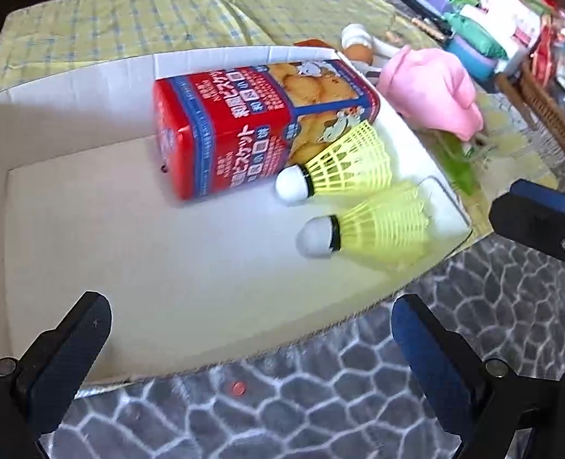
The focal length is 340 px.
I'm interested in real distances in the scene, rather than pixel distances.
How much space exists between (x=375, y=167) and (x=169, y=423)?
21.7 cm

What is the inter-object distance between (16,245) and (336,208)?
0.245m

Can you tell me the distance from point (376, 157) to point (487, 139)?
30.2 cm

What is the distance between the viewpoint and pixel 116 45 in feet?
1.017

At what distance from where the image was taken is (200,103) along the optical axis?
18.9cm

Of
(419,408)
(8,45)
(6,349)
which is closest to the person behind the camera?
(6,349)

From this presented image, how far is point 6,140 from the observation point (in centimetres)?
18.5

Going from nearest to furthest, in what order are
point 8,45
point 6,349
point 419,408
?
point 6,349
point 419,408
point 8,45

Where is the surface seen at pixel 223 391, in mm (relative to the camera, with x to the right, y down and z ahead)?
(-34, 99, 184)

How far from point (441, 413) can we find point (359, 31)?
448mm

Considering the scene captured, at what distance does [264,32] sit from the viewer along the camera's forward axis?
391 mm

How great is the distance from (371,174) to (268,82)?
0.097 m

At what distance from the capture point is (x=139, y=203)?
22.6cm

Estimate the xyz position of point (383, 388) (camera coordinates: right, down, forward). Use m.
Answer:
(0.072, 0.111, 0.209)

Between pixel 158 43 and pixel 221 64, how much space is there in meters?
0.153

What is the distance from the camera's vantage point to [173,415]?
0.169m

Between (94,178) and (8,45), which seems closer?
(94,178)

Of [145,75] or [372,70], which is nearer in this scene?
[145,75]

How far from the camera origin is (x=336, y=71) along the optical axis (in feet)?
0.800

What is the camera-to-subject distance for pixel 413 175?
0.754ft

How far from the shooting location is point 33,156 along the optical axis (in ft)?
0.693

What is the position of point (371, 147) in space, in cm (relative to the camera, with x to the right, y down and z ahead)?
(6.5, -5.8, 23.0)
